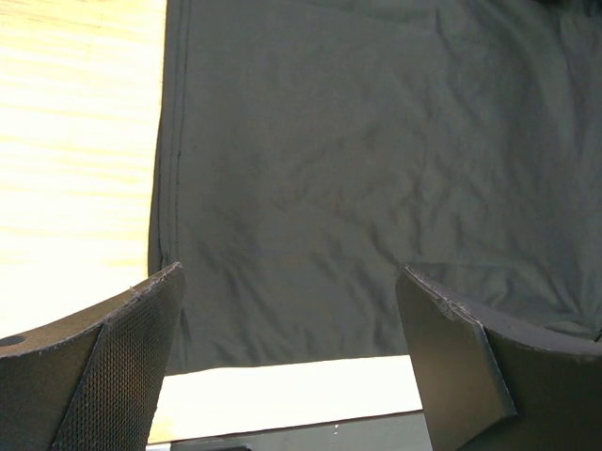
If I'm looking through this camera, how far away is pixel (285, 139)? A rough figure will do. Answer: ~35 cm
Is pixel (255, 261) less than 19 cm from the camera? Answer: no
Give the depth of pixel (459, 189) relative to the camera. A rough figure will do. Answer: ~41 cm
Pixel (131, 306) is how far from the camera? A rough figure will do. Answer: ~10 cm
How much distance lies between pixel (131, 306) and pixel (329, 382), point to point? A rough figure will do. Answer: ~30 cm
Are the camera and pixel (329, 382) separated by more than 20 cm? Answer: yes
